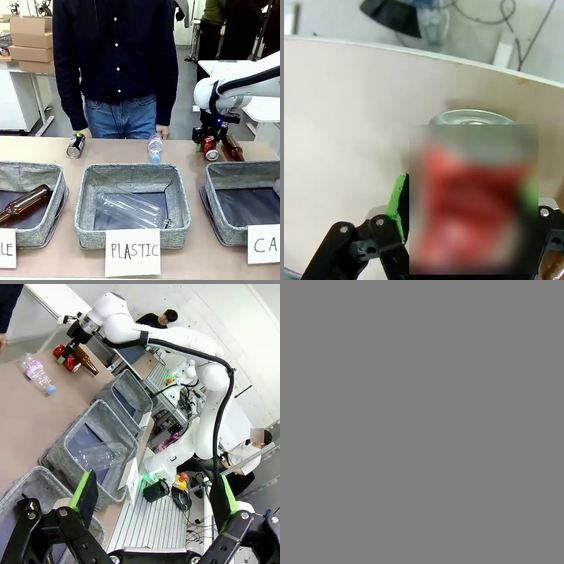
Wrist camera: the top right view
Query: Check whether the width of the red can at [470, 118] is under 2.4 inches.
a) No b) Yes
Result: b) Yes
